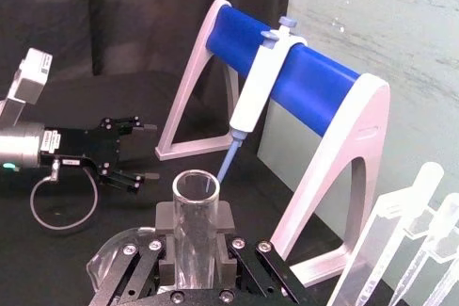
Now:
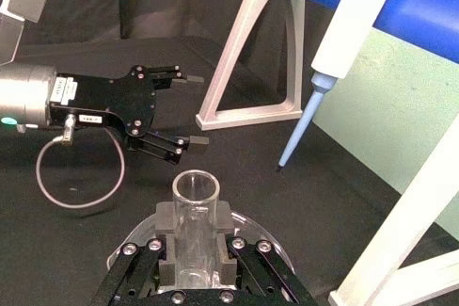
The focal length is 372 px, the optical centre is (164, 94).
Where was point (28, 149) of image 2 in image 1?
[21, 182]
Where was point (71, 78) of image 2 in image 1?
[55, 131]
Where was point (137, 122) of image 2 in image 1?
[106, 164]
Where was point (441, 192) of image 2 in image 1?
[302, 213]
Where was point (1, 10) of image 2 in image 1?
[9, 97]
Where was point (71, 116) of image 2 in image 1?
[56, 161]
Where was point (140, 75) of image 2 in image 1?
[108, 126]
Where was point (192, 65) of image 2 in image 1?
[155, 100]
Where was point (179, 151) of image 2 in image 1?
[137, 185]
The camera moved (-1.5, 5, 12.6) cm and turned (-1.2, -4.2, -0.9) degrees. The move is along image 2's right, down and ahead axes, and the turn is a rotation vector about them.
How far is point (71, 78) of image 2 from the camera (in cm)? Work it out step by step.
Same point in image 1: (55, 131)
Lens distortion: small
With the camera's turn undone = (55, 131) rotated by (1.2, 4.2, 0.9) degrees = (84, 121)
Disparity in y = 121 - 78 = 43 px
Pixels from centre = 121 - 94 = 27 px
Depth = (focal length · move down - pixels from centre · move ahead) / disparity = (372 · 5 - 27 · 12.6) / 43 = (1860 - 340.2) / 43 = 1519.8 / 43 = 35.3 cm
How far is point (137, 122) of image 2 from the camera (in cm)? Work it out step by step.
Same point in image 1: (106, 164)
Lens distortion: small
With the camera's turn undone = (106, 164) rotated by (1.2, 4.2, 0.9) degrees = (133, 155)
Disparity in y = 155 - 122 = 33 px
Pixels from centre = 155 - 94 = 61 px
Depth = (focal length · move down - pixels from centre · move ahead) / disparity = (372 · 5 - 61 · 12.6) / 33 = (1860 - 768.6) / 33 = 1091.4 / 33 = 33.1 cm
